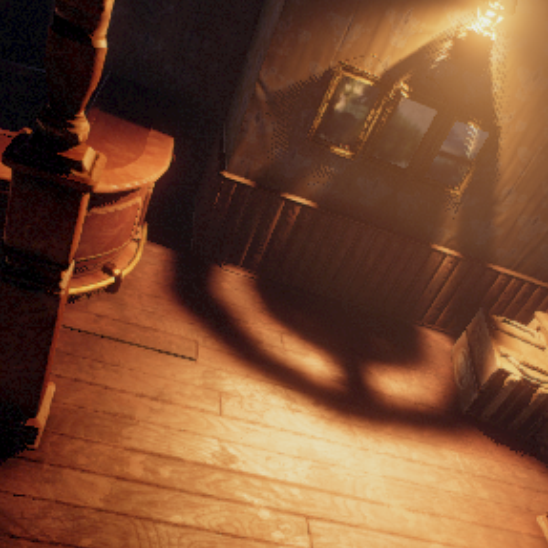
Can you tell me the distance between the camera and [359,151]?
5.54m

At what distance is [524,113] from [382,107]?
121 cm

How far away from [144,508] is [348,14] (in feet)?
12.9

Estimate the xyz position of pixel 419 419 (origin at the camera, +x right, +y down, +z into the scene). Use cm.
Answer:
(120, 123, 502)

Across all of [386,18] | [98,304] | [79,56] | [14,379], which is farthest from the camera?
[386,18]

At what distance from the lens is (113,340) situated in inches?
172

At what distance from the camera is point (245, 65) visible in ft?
20.4

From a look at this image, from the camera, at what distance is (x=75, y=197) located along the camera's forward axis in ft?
8.64

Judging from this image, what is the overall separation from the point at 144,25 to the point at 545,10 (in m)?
3.47

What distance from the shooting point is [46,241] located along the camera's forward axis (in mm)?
2720

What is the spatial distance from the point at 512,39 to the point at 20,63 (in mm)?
4095

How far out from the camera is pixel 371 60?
5.21 m

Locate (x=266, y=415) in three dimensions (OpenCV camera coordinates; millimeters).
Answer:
(-59, 1039, 4314)

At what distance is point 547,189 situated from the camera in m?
5.89

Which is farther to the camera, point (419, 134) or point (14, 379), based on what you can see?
point (419, 134)

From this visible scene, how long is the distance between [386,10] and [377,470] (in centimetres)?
347

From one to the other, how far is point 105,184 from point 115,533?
2.28m

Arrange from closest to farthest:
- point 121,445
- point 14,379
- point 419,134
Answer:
point 14,379
point 121,445
point 419,134

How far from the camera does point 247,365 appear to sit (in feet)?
15.6

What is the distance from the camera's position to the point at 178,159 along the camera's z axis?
6.76 m

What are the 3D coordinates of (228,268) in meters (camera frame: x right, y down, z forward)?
(-0.45, -0.02, 5.93)

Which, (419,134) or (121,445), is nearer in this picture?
(121,445)

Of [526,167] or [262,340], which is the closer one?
[262,340]
